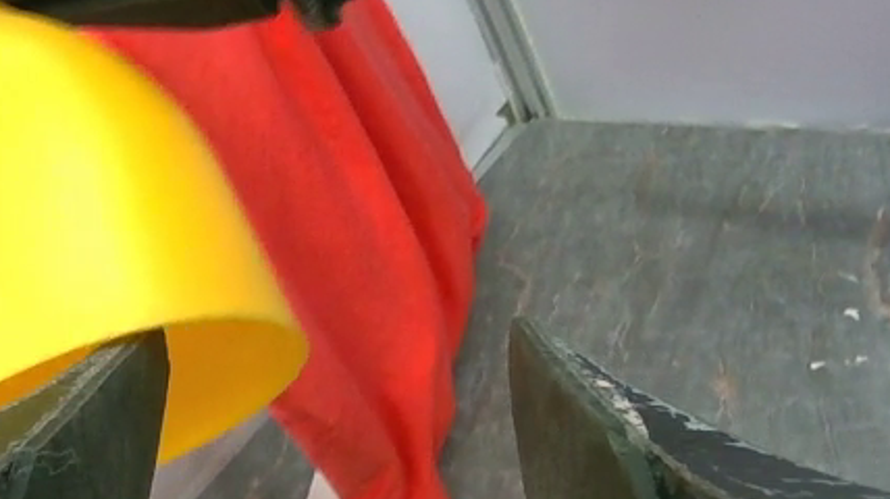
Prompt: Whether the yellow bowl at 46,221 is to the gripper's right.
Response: No.

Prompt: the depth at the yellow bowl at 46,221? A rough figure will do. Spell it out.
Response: Six inches.

